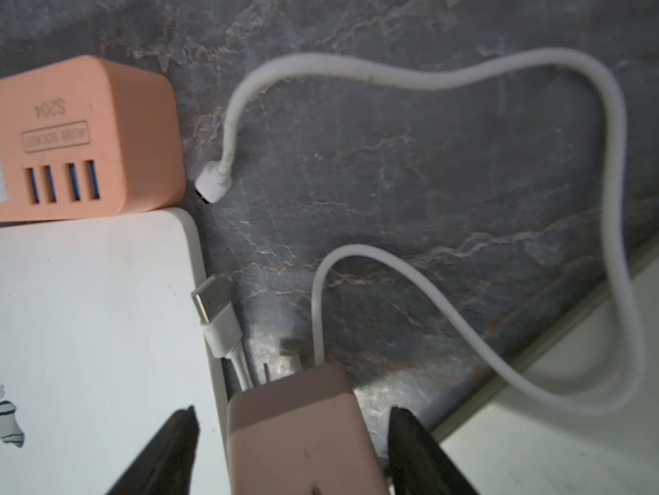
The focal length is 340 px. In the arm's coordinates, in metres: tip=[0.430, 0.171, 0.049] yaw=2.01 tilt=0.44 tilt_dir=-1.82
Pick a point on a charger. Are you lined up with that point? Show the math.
Charger: pixel (59, 142)
Spot straight below the gripper: (326, 358)
Gap right in the image ~ -0.090 m
Gap up in the image ~ 0.074 m
Image right, in the arm's axes = (cos(yaw), sin(yaw)) = (cos(2.01), sin(2.01)) = (-0.425, 0.905)
Image up, in the arm's axes = (-sin(yaw), cos(yaw)) = (-0.905, -0.425)
Move = gap right * image right + gap up * image up = -0.090 * (-0.425, 0.905) + 0.074 * (-0.905, -0.425) = (-0.029, -0.113) m
Target = tip + move = (0.430, 0.171) + (-0.029, -0.113) = (0.401, 0.058) m
Distance to move = sqrt((-0.029)**2 + (-0.113)**2) = 0.117 m
Lined up (within 0.02 m)? 0.117 >= 0.02, so no
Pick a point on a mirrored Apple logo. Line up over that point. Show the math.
Mirrored Apple logo: pixel (2, 411)
Spot straight below the gripper: (326, 358)
Gap right in the image ~ -0.191 m
Gap up in the image ~ -0.065 m
Image right, in the arm's axes = (cos(yaw), sin(yaw)) = (cos(2.01), sin(2.01)) = (-0.425, 0.905)
Image up, in the arm's axes = (-sin(yaw), cos(yaw)) = (-0.905, -0.425)
Move = gap right * image right + gap up * image up = -0.191 * (-0.425, 0.905) + (-0.065) * (-0.905, -0.425) = (0.140, -0.145) m
Target = tip + move = (0.430, 0.171) + (0.140, -0.145) = (0.570, 0.026) m
Distance to move = sqrt(0.140**2 + (-0.145)**2) = 0.202 m
Lined up before the move (within 0.02 m)? 0.202 >= 0.02, so no
